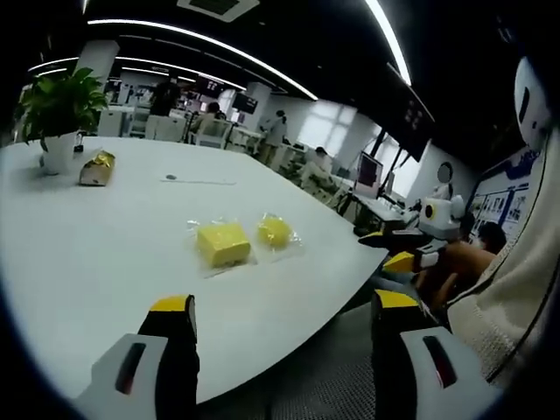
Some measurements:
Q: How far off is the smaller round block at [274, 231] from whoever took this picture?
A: Depth: 441 mm.
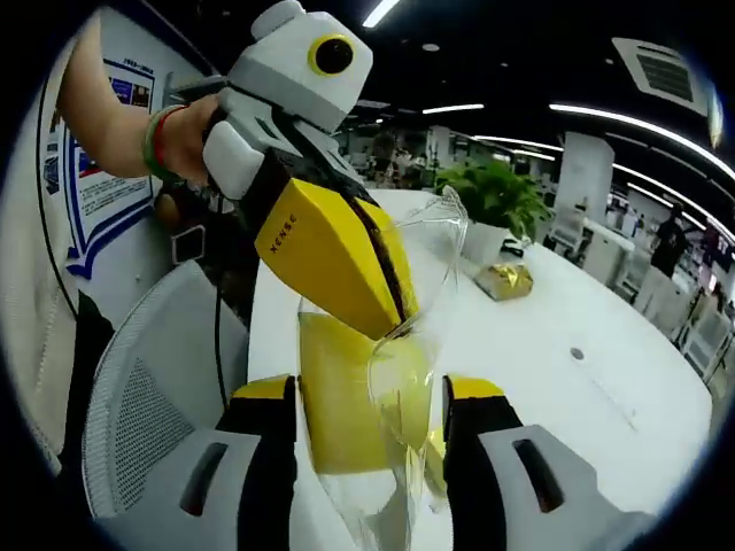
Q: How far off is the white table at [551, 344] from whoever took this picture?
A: Depth: 385 mm.
